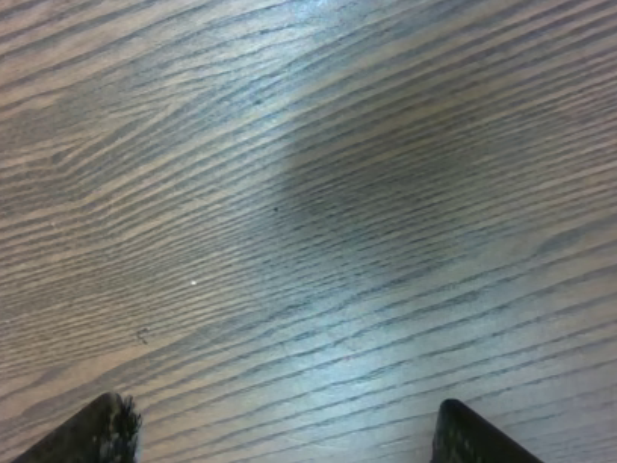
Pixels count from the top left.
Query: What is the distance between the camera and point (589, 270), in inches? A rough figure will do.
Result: 7 in or so.
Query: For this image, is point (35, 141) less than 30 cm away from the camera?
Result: Yes
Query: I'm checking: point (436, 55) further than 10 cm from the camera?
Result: Yes
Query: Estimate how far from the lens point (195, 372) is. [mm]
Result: Point (195, 372) sits about 225 mm away.
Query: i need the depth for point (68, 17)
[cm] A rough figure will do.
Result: The camera is 17 cm from point (68, 17).
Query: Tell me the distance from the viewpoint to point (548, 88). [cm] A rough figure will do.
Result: Estimated at 17 cm.
